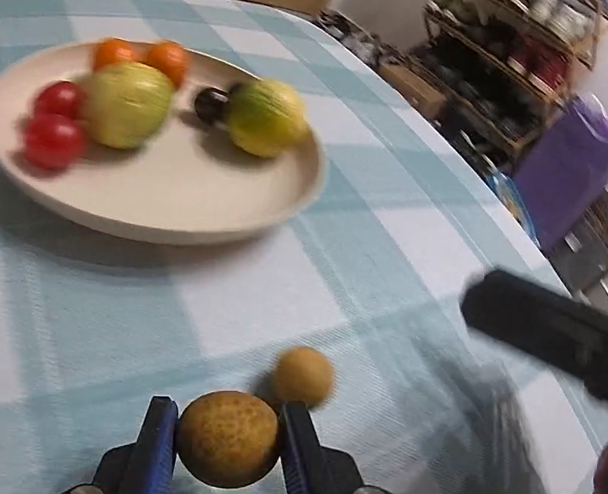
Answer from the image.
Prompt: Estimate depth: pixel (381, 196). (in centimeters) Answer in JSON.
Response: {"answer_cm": 36.4}

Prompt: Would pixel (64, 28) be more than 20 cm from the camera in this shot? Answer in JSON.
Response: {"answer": true}

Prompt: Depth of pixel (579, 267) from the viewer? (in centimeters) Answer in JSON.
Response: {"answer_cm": 169.0}

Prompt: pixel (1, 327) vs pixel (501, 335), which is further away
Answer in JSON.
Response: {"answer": "pixel (501, 335)"}

